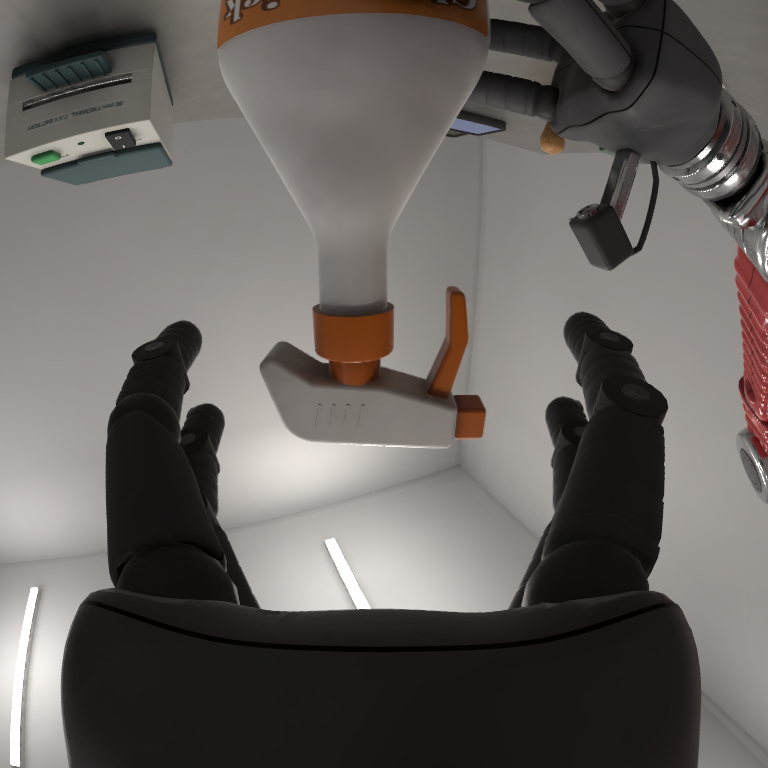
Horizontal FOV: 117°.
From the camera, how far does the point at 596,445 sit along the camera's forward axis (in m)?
0.062

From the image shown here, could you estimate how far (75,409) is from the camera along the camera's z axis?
150.6 centimetres

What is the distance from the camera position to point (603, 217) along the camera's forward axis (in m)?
0.125

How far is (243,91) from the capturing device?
0.098 m

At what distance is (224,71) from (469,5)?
90 mm

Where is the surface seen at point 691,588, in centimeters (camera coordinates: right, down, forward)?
(139.7, 92.9, 112.5)

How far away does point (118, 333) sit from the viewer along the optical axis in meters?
1.499

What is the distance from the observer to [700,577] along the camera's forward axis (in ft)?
3.571

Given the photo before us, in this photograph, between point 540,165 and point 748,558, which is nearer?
point 748,558

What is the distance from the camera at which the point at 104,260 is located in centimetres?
134.2

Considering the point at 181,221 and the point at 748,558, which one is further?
the point at 181,221

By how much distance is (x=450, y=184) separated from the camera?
6.356 feet

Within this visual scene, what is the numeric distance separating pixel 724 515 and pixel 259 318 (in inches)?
90.93

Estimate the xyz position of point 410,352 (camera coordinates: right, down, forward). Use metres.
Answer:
(0.160, -0.191, 2.272)

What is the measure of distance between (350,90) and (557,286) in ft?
6.168

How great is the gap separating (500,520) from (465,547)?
349 millimetres

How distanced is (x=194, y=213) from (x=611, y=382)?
1838mm

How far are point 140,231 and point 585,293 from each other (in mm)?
2085

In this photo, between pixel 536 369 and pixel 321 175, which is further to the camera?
pixel 536 369

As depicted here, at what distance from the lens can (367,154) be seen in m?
0.107

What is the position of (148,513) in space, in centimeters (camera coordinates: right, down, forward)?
(-3.5, 1.9, 4.7)

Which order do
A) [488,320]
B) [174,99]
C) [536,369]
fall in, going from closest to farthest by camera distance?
[174,99], [536,369], [488,320]

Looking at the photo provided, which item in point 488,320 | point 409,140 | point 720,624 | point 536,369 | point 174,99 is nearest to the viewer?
point 409,140
